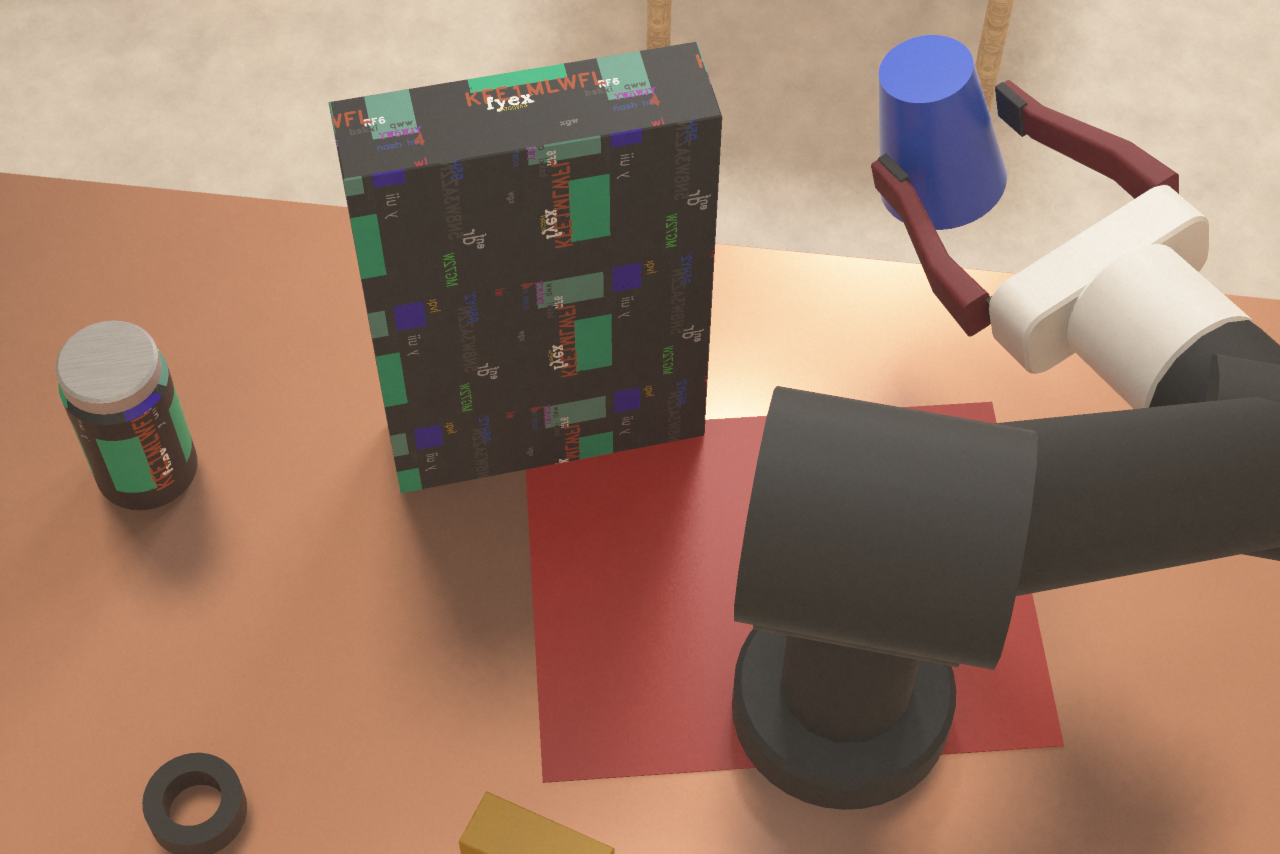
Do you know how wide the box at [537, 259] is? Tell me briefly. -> The span of the box at [537, 259] from edge to edge is 19 cm.
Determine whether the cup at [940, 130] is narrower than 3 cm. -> nope
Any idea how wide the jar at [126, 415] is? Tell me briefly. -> The span of the jar at [126, 415] from edge to edge is 6 cm.
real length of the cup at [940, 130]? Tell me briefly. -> The estimate for the length of the cup at [940, 130] is 11 cm.
